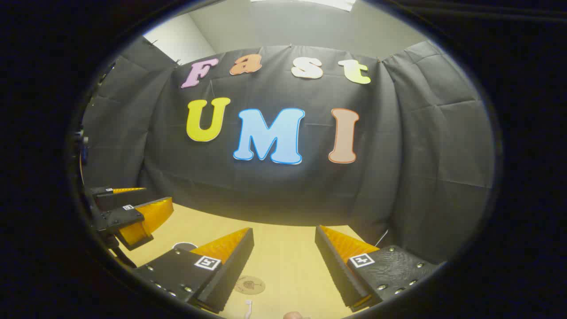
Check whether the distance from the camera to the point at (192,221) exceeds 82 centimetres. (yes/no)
No
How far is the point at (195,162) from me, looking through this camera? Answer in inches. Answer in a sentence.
From the viewpoint of this photo, the point at (195,162) is 28.8 inches away.
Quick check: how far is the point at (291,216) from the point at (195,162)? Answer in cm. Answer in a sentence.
Taking depth into account, the point at (291,216) and the point at (195,162) are 65.3 centimetres apart.
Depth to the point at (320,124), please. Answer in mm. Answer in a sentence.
From the lens, the point at (320,124) is about 662 millimetres away.
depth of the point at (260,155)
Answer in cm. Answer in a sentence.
The distance between the lens and the point at (260,155) is 70.5 centimetres.
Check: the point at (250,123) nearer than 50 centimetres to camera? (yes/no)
No
